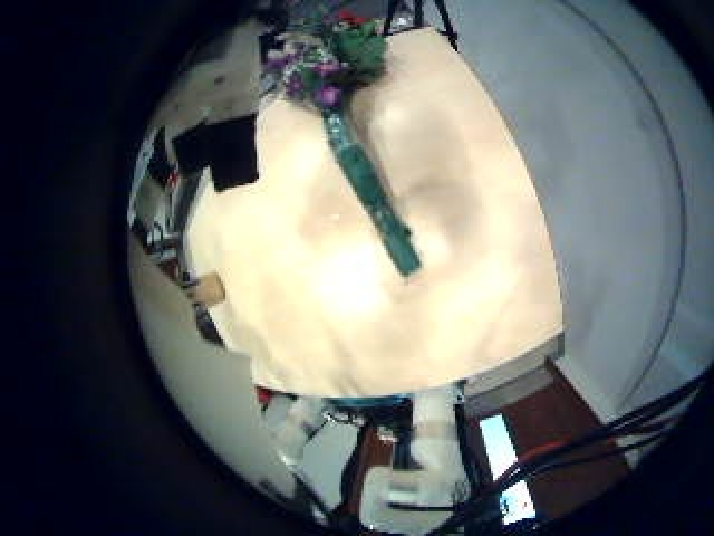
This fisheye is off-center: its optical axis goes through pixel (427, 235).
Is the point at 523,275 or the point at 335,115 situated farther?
the point at 523,275

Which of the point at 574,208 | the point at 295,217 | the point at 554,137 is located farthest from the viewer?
the point at 295,217

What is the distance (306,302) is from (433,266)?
27.6 cm

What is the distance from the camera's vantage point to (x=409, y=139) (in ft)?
0.858

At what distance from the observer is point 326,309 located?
28.4cm

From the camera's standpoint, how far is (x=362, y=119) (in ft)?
0.848

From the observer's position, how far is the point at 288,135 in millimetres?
258

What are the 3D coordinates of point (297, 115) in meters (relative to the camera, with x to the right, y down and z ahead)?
(-0.292, -0.269, 0.254)

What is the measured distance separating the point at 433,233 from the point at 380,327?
202mm

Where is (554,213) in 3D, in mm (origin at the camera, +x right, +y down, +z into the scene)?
(231, -42, 262)

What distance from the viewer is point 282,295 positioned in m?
0.285

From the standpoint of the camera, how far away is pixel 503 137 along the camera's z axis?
0.260 metres

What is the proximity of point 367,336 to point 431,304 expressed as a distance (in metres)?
0.147

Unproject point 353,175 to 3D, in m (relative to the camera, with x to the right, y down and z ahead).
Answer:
(-0.108, -0.087, 0.219)

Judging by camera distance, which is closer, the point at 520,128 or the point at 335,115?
the point at 335,115

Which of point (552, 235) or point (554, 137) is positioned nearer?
point (554, 137)

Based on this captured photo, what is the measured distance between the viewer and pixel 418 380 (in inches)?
11.53

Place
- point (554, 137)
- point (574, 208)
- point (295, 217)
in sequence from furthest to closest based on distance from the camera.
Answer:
point (295, 217), point (574, 208), point (554, 137)

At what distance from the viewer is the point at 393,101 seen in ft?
0.838

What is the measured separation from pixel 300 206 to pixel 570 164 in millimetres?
475

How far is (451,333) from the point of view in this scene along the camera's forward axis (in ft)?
0.930

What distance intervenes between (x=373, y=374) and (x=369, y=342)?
0.094 metres

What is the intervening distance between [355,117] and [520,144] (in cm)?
31.4
